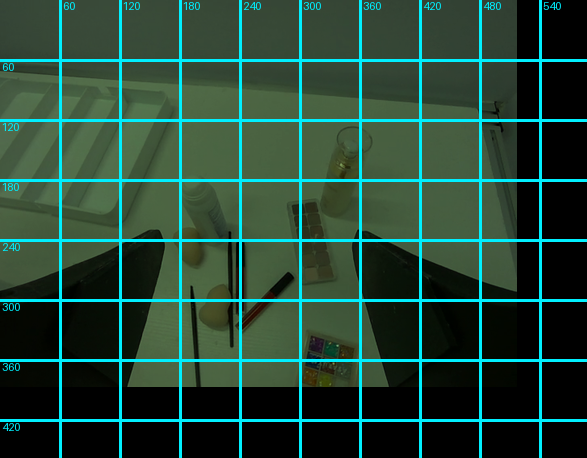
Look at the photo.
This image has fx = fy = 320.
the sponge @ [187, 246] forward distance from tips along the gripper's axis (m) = 0.156
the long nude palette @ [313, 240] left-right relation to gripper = right
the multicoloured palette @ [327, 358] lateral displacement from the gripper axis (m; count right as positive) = 0.089
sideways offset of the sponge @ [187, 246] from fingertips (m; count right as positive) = -0.098
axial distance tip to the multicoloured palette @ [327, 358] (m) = 0.020
